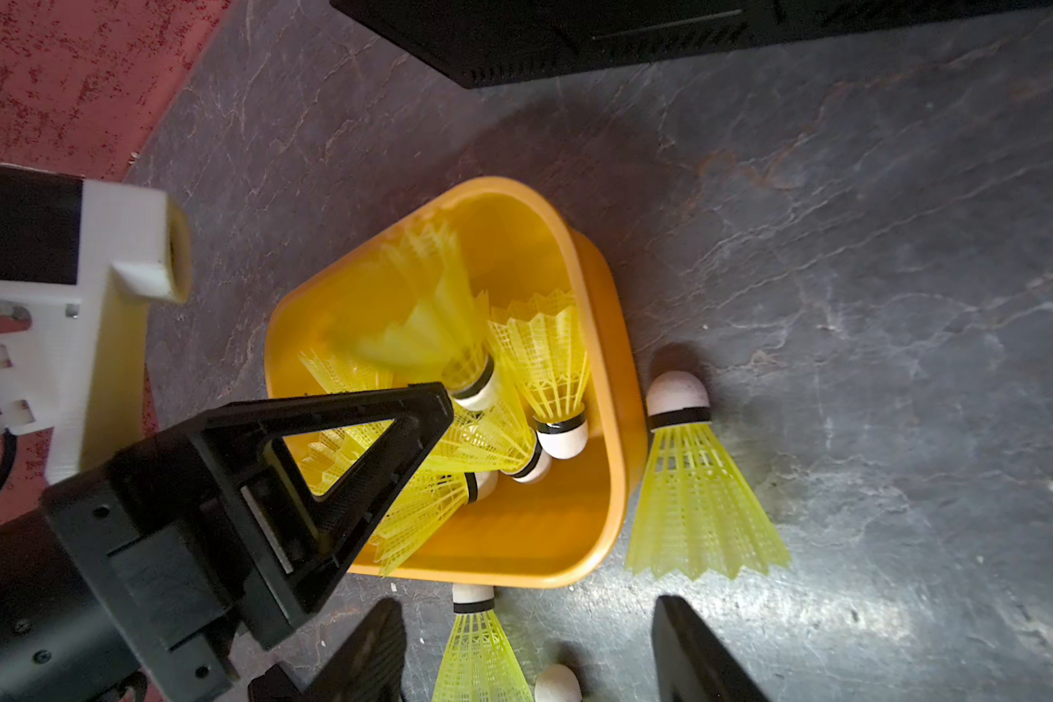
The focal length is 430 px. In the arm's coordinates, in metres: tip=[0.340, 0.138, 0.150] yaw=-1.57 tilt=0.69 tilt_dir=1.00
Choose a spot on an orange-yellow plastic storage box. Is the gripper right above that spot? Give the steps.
Orange-yellow plastic storage box: pixel (532, 538)
Spot straight below the gripper: (668, 491)
Offset right in the image ≈ -0.066 m
Offset up in the image ≈ -0.036 m
Image right, in the arm's axes = (cos(yaw), sin(yaw)) = (cos(-1.57), sin(-1.57)) = (0.001, -1.000)
Image up, in the arm's axes = (-sin(yaw), cos(yaw)) = (1.000, 0.001)
Move = offset right × image right + offset up × image up = -0.066 × (0.001, -1.000) + (-0.036) × (1.000, 0.001) = (-0.036, 0.066) m
Target = tip + move = (0.340, 0.138) + (-0.036, 0.066) = (0.304, 0.204) m
Distance to move = √((-0.036)² + 0.066²) = 0.075 m
Lined up (within 0.02 m)? 0.075 ≥ 0.02, so no
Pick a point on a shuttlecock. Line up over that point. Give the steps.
Shuttlecock: pixel (704, 527)
Spot straight below the gripper: (668, 491)
Offset right in the image ≈ 0.015 m
Offset up in the image ≈ -0.008 m
Image right, in the arm's axes = (cos(yaw), sin(yaw)) = (cos(-1.57), sin(-1.57)) = (0.001, -1.000)
Image up, in the arm's axes = (-sin(yaw), cos(yaw)) = (1.000, 0.001)
Move = offset right × image right + offset up × image up = 0.015 × (0.001, -1.000) + (-0.008) × (1.000, 0.001) = (-0.008, -0.015) m
Target = tip + move = (0.340, 0.138) + (-0.008, -0.015) = (0.332, 0.123) m
Distance to move = √((-0.008)² + (-0.015)²) = 0.017 m
Lined up before moving (within 0.02 m)? 0.017 < 0.02, so yes
